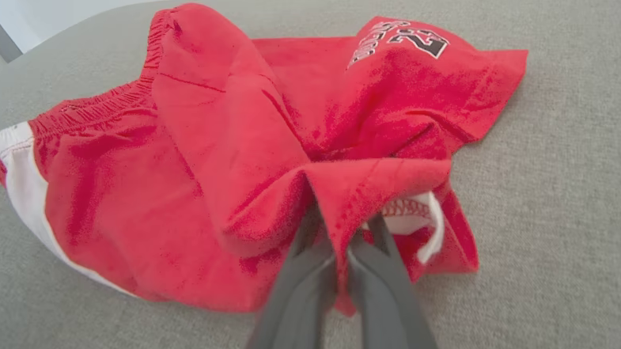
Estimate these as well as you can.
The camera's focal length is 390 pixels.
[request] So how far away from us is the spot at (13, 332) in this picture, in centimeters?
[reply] ~20.8 centimeters.
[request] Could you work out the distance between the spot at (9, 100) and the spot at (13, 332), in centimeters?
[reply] ~32.0 centimeters.
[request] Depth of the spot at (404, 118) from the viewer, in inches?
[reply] ~8.2 inches.
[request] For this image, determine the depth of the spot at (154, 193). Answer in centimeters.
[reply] ~22.4 centimeters.
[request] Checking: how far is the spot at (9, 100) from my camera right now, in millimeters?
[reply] ~435 millimeters.
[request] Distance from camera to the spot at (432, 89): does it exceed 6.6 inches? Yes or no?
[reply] Yes.
